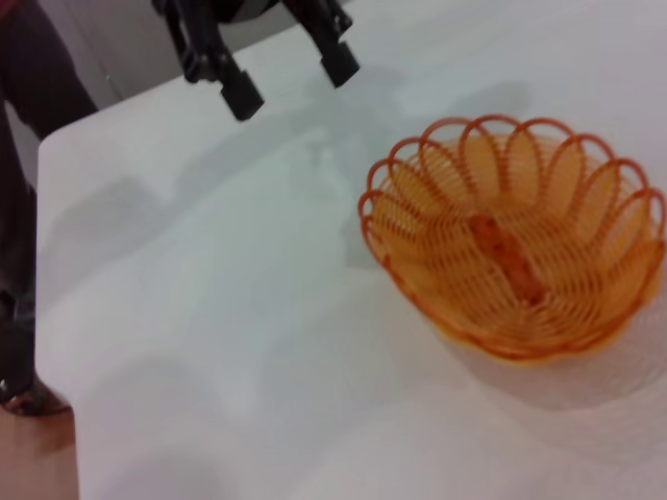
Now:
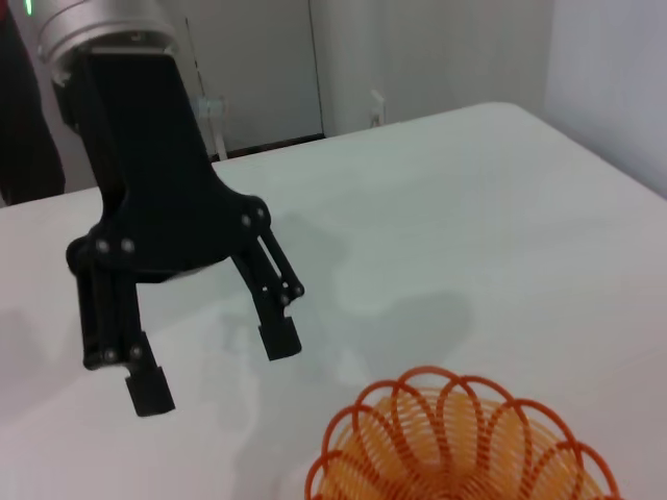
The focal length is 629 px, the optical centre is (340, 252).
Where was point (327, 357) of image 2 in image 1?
[365, 162]
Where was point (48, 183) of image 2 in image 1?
hidden
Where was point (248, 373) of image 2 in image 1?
[300, 188]
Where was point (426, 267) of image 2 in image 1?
[442, 81]
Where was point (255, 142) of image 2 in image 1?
hidden
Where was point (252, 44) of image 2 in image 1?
out of view
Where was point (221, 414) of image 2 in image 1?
[284, 217]
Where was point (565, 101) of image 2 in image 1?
out of view
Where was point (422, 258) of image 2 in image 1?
[437, 76]
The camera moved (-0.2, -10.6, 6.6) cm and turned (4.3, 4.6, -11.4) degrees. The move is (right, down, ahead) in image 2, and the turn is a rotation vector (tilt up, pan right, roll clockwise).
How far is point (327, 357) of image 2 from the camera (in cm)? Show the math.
Match in image 1: (365, 162)
Lens distortion: small
Without the rotation = (365, 162) rotated by (-4.3, -4.6, 11.4) degrees = (327, 211)
Parallax in y = 211 - 357 = -146 px
Pixels from centre = 211 - 252 = -41 px
Depth = (focal length * move down - pixels from centre * move ahead) / parallax = (629 * (-10.6) - (-41) * 6.6) / (-146) = (-6667.4 - (-270.6)) / (-146) = -6396.8 / (-146) = 43.8 cm
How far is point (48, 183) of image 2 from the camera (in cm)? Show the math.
Match in image 1: hidden, so can't triangulate
Depth ~ 143.3 cm
